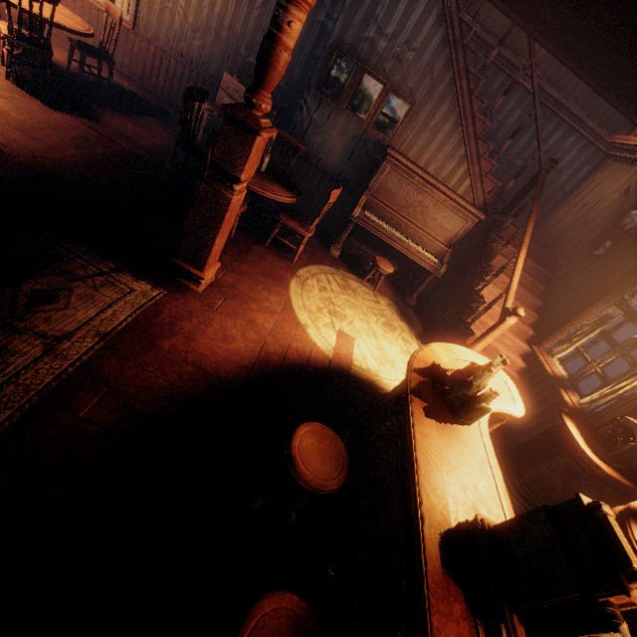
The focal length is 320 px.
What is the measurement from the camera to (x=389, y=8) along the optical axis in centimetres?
464

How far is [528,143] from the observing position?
20.5ft

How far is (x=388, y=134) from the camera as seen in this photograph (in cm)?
547

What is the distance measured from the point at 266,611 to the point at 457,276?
5928 millimetres

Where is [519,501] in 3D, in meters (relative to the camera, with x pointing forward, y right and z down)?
(3.40, 2.14, 1.95)

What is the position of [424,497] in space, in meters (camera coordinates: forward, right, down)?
(1.60, 0.53, 0.90)

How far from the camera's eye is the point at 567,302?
5.14 m

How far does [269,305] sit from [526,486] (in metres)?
3.42

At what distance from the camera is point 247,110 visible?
2375mm

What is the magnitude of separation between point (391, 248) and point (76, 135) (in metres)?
4.98

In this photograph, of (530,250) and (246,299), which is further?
(530,250)

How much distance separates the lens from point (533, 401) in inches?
185

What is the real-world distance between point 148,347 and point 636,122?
23.1 feet

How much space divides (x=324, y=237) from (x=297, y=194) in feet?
5.67

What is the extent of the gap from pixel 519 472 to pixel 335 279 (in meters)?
3.38

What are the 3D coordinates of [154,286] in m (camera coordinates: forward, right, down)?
(2.99, -1.54, -0.30)

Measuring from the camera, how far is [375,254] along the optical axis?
19.9 feet

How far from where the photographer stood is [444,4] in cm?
448

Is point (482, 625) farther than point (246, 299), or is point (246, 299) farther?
point (246, 299)

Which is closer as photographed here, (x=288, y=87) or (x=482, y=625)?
(x=482, y=625)

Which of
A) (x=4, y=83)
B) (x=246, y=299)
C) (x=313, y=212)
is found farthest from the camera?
(x=313, y=212)

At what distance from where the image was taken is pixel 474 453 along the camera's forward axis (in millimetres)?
2082

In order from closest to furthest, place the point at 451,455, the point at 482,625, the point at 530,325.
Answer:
1. the point at 482,625
2. the point at 451,455
3. the point at 530,325
